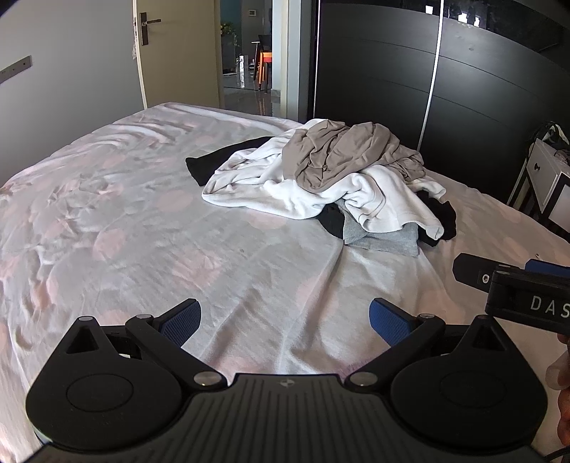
> What's the distance from my viewpoint to the spot at (473, 301)?
1: 51.9 inches
2: 5.7 inches
3: 24.8 inches
4: 11.8 inches
4
> Answer this for the image: the spot at (77, 152) closer to the camera than the dark wardrobe seen at (374, 71)?
1: Yes
2: No
1
> What's the distance between the bed seen at (150, 221) and the spot at (119, 48)?
1: 68.0 inches
2: 48.5 inches
3: 34.5 inches
1
> Could you tell me how far apart the spot at (473, 301) and the dark wardrobe seen at (374, 71) really are?
1: 30.4 inches
2: 57.8 inches
2
> What's the z-distance of the spot at (119, 48) from the camera?
1: 46.8 inches
2: 89.5 inches
3: 171.2 inches
4: 24.5 inches
1
